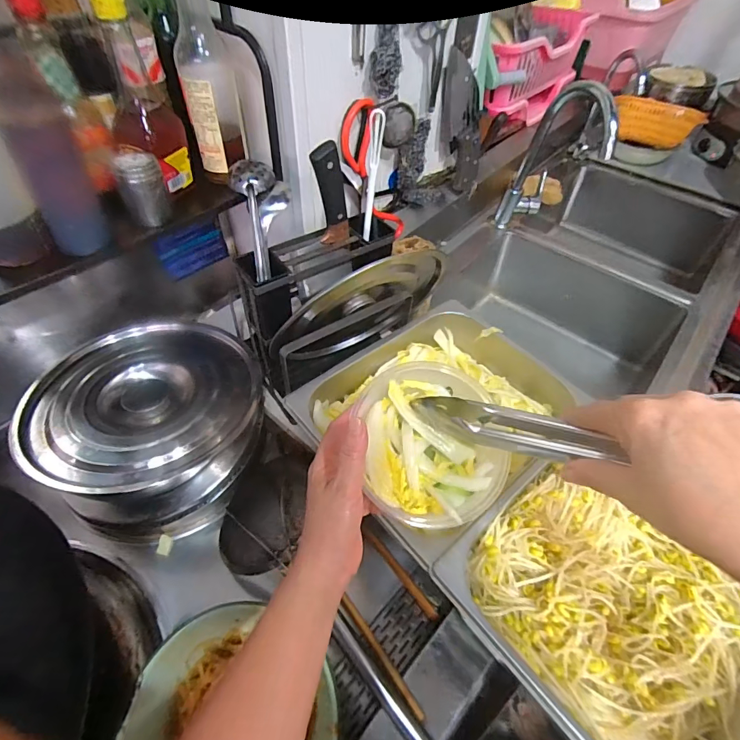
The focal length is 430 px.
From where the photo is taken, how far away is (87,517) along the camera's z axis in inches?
22.38

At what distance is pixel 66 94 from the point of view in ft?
1.497

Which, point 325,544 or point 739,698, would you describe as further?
point 739,698

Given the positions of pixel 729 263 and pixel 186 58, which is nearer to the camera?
pixel 186 58

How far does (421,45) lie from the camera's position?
66.6 cm

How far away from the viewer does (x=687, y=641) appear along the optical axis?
1.372 feet

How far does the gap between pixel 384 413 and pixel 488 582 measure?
0.679 ft

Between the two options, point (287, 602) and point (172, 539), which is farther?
point (172, 539)

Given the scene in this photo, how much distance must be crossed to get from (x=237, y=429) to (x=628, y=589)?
472 millimetres

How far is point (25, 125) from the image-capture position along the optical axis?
0.394 metres

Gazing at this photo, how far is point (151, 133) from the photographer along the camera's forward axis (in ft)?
1.610

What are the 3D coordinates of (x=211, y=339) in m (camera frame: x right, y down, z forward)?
(-0.223, -0.043, 0.597)

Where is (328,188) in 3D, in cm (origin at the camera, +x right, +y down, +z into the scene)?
(-4.8, -20.8, 49.0)

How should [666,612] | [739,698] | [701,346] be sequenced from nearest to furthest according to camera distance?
[739,698] < [666,612] < [701,346]

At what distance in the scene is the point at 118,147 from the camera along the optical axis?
507 millimetres

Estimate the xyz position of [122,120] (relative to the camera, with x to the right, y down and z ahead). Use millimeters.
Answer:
(-289, -291, 492)

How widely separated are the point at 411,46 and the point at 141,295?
58.0 cm

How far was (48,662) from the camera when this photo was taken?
414 millimetres

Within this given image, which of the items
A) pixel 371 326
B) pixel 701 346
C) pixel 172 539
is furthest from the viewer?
pixel 701 346

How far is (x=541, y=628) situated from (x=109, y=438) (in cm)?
52.2

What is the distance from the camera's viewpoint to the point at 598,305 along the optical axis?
1.010 metres

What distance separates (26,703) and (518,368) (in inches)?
25.91

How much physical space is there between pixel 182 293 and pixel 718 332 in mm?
991
